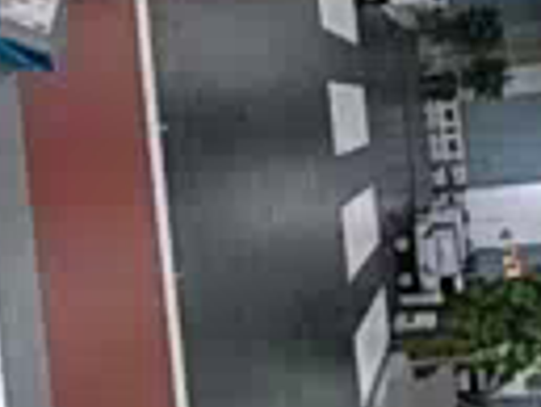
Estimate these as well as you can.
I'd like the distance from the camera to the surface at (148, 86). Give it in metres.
3.19 m

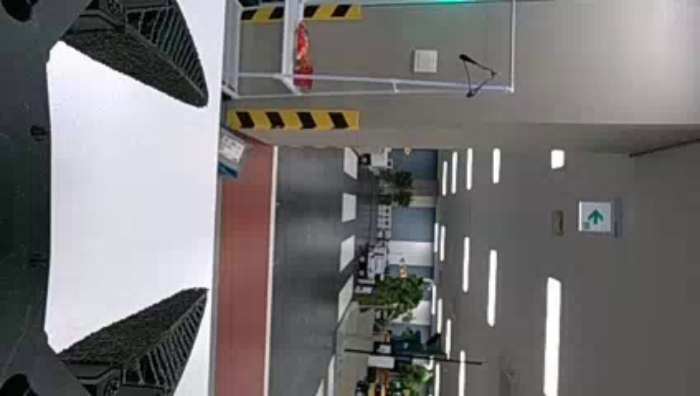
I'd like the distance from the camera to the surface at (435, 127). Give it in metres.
2.03 m

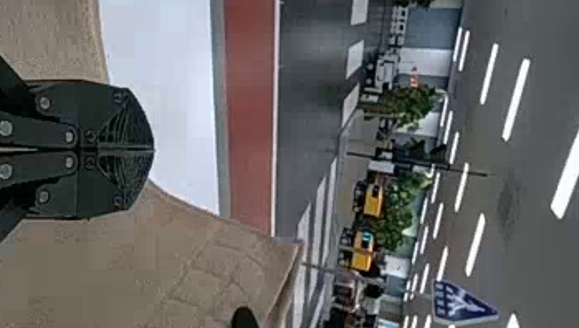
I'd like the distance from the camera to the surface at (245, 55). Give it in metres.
2.56 m

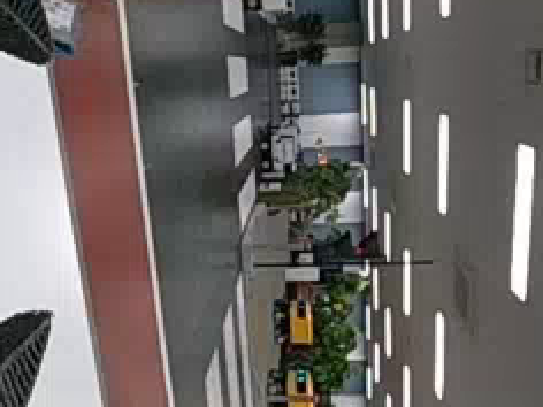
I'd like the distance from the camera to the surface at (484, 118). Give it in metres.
4.86 m

